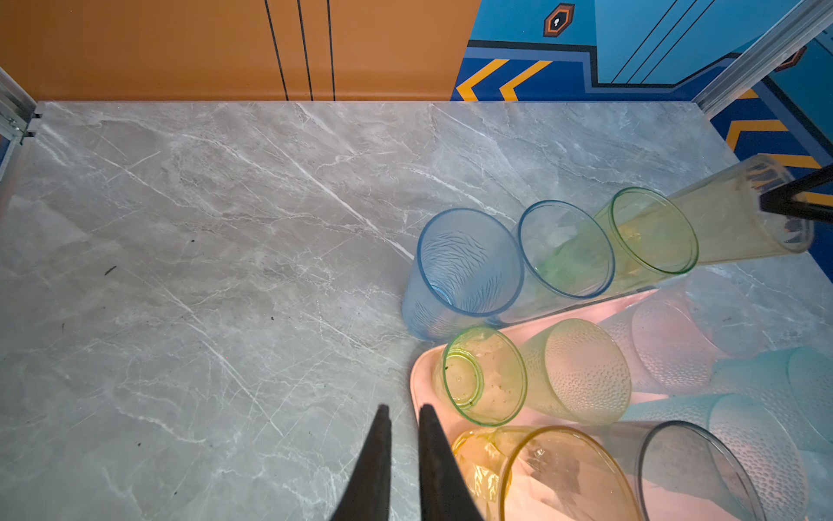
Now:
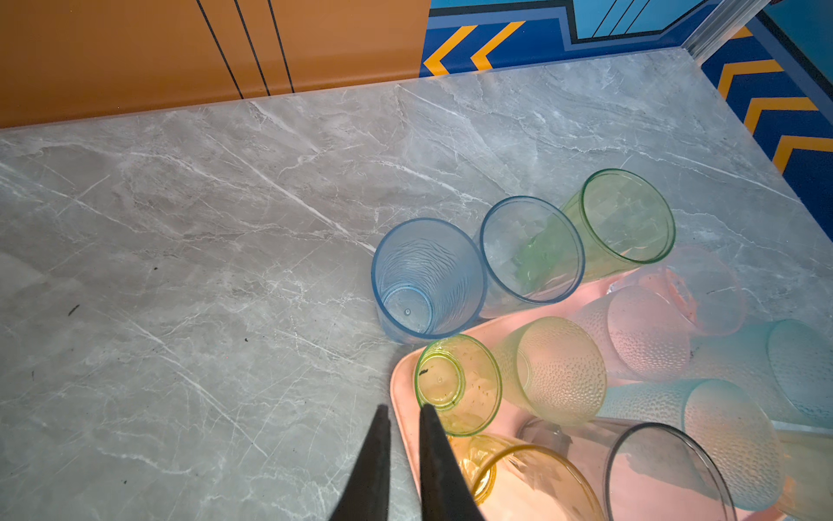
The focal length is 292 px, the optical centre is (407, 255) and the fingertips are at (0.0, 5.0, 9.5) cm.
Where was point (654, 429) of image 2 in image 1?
[681, 428]
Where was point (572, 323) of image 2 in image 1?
[597, 327]
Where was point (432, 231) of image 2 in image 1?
[471, 222]
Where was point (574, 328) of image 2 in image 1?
[600, 332]
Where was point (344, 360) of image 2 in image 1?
[365, 349]
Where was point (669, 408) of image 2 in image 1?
[693, 419]
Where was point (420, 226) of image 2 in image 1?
[459, 217]
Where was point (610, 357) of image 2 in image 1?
[634, 366]
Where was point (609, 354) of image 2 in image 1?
[633, 362]
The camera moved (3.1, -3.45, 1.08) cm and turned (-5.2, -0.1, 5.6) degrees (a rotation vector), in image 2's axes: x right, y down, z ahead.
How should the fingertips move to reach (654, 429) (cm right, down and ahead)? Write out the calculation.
Same point in image 1: (681, 428)
Lens distortion: small
Corrected for the turn = (681, 428) rotated by (5.2, 0.1, -5.6) degrees = (684, 368)
Shift in y = 368 − 429 = -61 px
Pixels from centre = 368 − 255 = 113 px
Depth = (focal length × move down − pixels from centre × move ahead) / shift = (292 × (-3.45) − 113 × 1.08) / (-61) = (-1007.4 − 122.04) / (-61) = -1129.44 / (-61) = 18.5 cm
Right of the camera ≈ 15.7 cm
Down from the camera ≈ 10.3 cm
Offset = (right, down, depth) − fingertips = (15.7, 10.3, 18.5) − (0.0, 5.0, 9.5) = (15.7, 5.3, 9.0) cm
Between the fingers? no
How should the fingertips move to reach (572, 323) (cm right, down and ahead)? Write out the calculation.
Same point in image 1: (597, 327)
Lens distortion: small
Corrected for the turn = (597, 327) rotated by (5.2, 0.1, -5.6) degrees = (600, 281)
Shift in y = 281 − 323 = -42 px
Pixels from centre = 281 − 255 = 26 px
Depth = (focal length × move down − pixels from centre × move ahead) / shift = (292 × (-3.45) − 26 × 1.08) / (-42) = (-1007.4 − 28.08) / (-42) = -1035.48 / (-42) = 24.7 cm
Right of the camera ≈ 13.9 cm
Down from the camera ≈ 5.4 cm
Offset = (right, down, depth) − fingertips = (13.9, 5.4, 24.7) − (0.0, 5.0, 9.5) = (13.9, 0.4, 15.2) cm
Between the fingers? no
